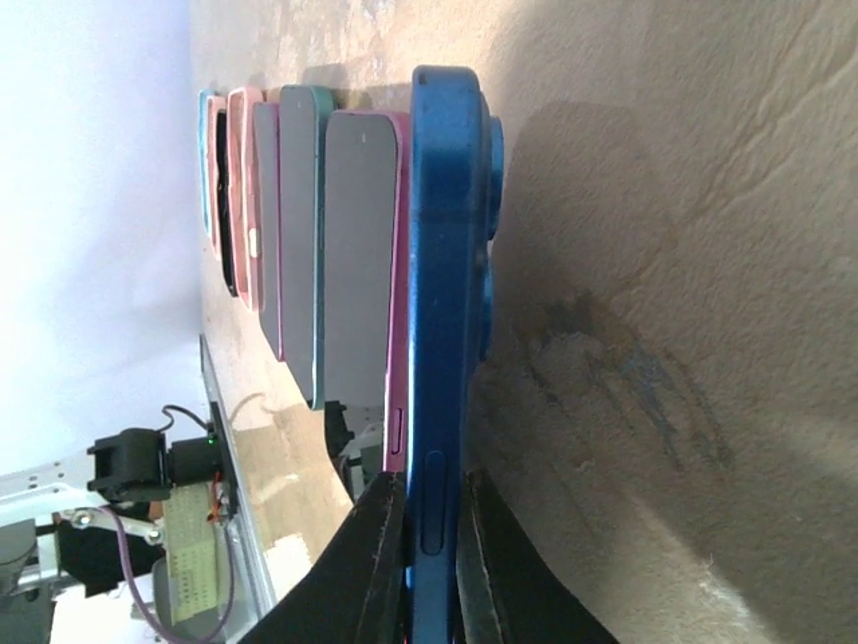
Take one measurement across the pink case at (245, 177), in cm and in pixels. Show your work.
Real size ≈ 15.5 cm
Opposite edges: (245, 87), (245, 303)
Size in pixels = 303 - 87 = 216 px
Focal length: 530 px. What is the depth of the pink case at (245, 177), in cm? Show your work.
Depth = focal length · real size / size in pixels = 530 · 15.5 / 216 = 38.0 cm
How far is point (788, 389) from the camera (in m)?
0.07
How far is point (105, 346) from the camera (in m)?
0.90
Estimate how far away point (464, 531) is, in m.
0.07
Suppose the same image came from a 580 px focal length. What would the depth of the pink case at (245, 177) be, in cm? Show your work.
Depth = focal length · real size / size in pixels = 580 · 15.5 / 216 = 41.6 cm
